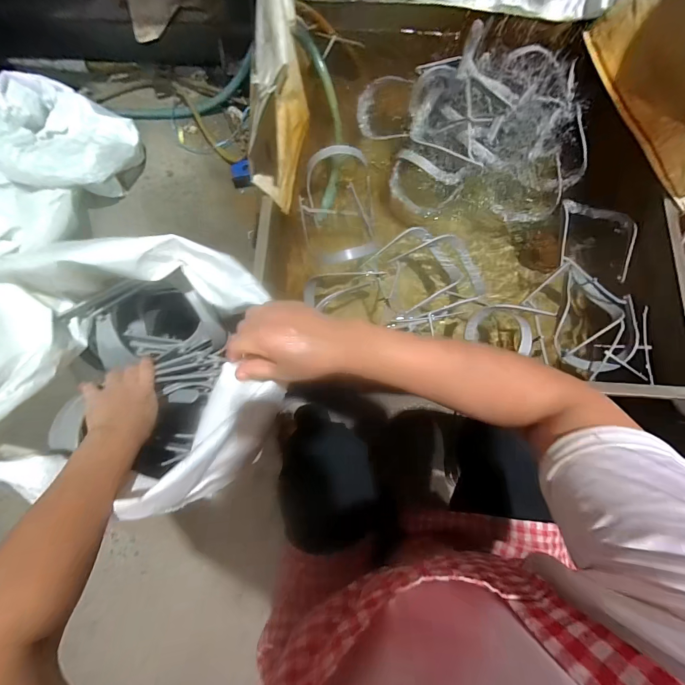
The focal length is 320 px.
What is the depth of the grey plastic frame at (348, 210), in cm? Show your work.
Endpoints: (330, 145), (342, 269)
Actual size ≈ 30.2 cm
Size in the image = √((342 − 330)² + (269 − 145)²) = 125 px
Depth = focal length × actual size / size in the image = 320 × 30.2 / 125 = 77.3 cm
